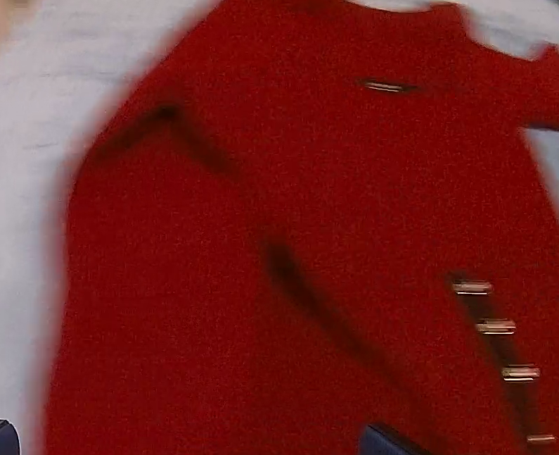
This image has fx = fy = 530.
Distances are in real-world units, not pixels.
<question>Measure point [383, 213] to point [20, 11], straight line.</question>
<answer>roughly 908 mm</answer>
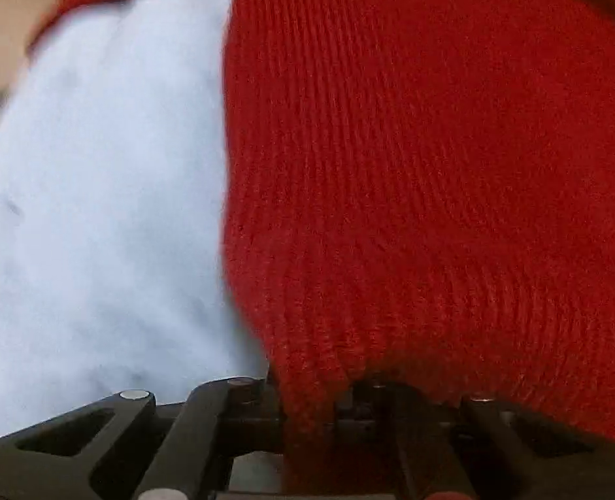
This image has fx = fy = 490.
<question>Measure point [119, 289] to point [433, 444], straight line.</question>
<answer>roughly 154 mm</answer>
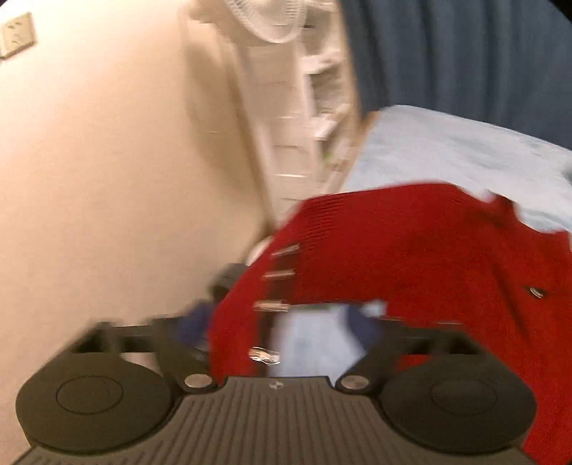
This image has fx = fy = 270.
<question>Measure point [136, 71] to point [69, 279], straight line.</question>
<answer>roughly 509 mm</answer>
